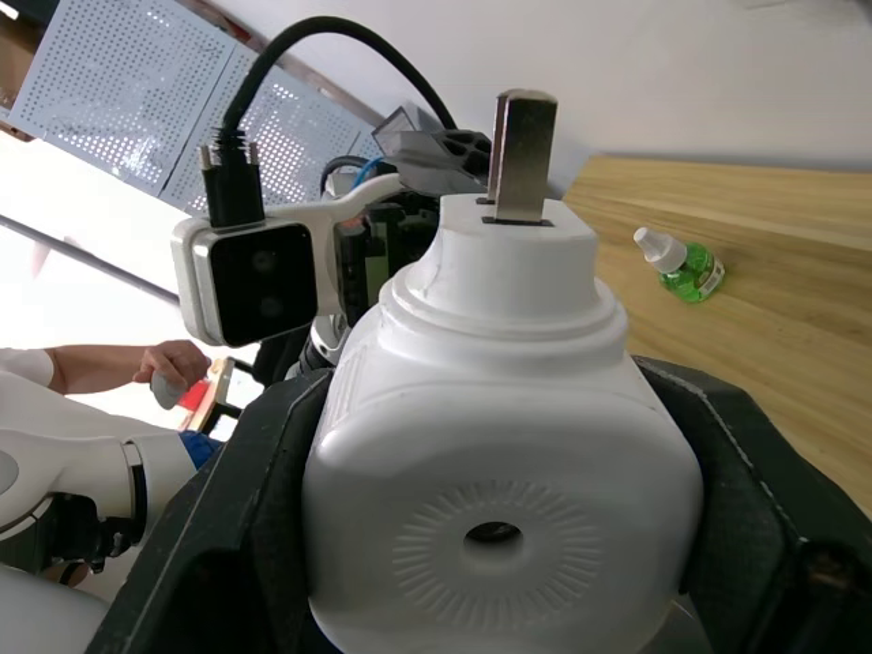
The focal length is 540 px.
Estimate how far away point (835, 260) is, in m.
0.37
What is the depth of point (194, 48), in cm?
116.7
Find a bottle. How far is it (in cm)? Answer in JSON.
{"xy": [691, 271], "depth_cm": 42.7}
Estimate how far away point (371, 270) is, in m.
0.19
